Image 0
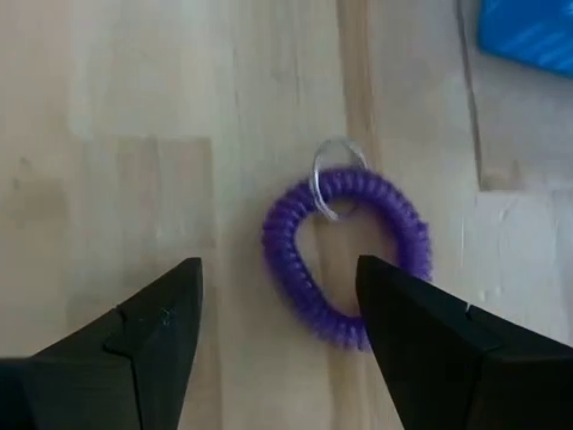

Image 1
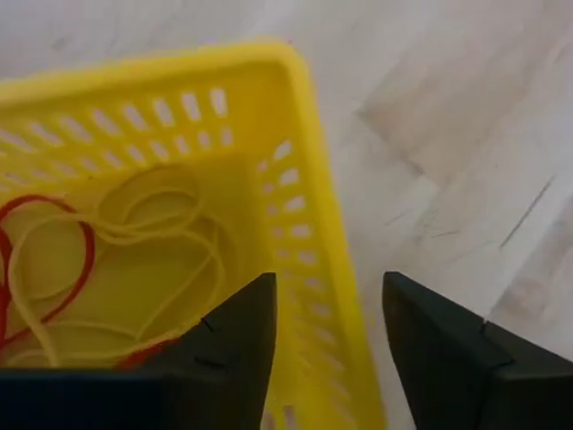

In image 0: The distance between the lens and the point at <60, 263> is 11 centimeters.
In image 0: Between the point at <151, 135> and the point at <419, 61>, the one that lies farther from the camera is the point at <419, 61>.
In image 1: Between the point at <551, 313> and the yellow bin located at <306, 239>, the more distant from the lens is the point at <551, 313>.
